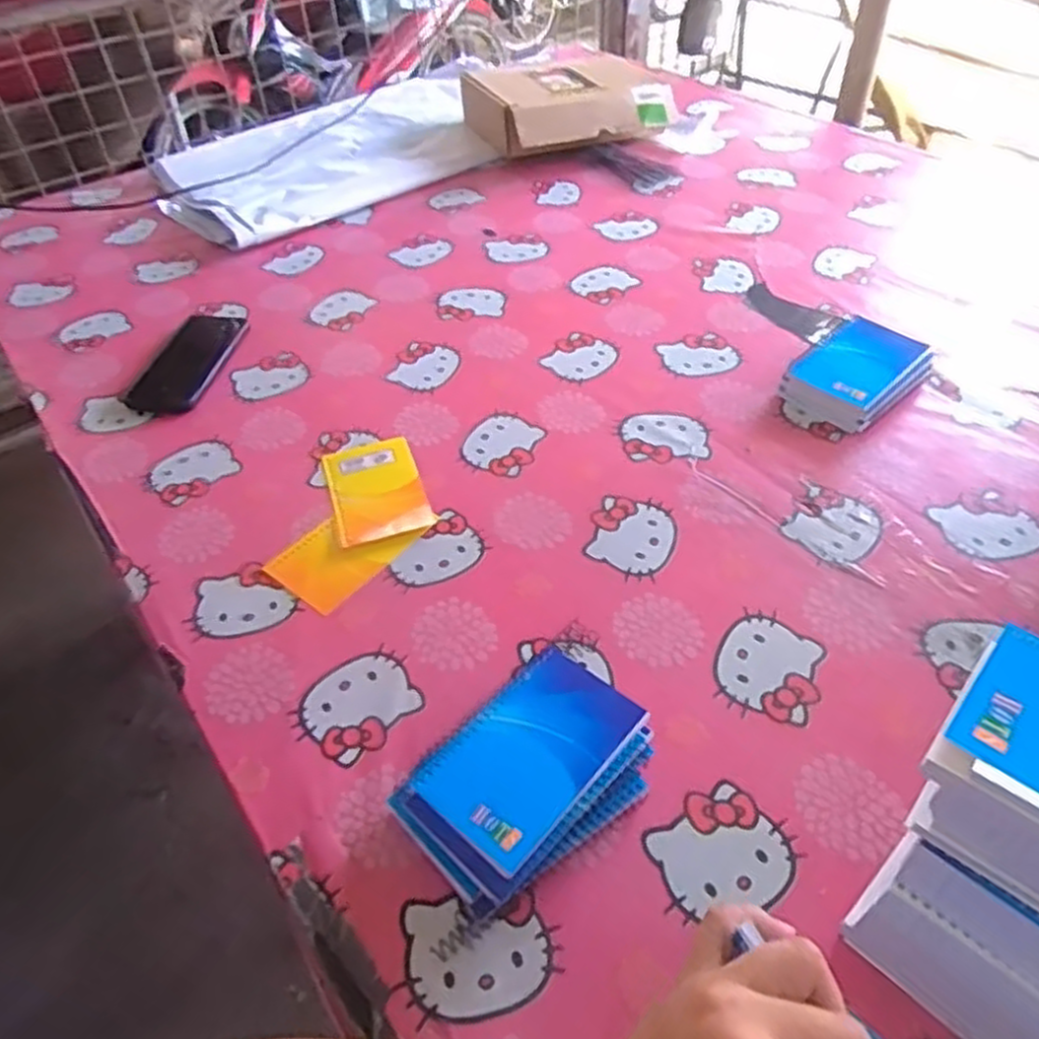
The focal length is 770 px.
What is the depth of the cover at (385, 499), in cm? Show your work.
Edge pixels: (331, 503), (422, 482)
Real size: about 8.4 cm
Apparent size = sqrt((422 - 331)^2 + (503 - 482)^2) = 93 px
Distance from the camera = focal length * real size / apparent size = 770 * 8.4 / 93 = 69.5 cm
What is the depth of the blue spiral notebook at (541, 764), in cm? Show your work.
Edge pixels: (447, 851), (611, 686)
Real size: about 14.3 cm
Apparent size = sqrt((611 - 447)^2 + (851 - 686)^2) = 233 px
Distance from the camera = focal length * real size / apparent size = 770 * 14.3 / 233 = 47.3 cm
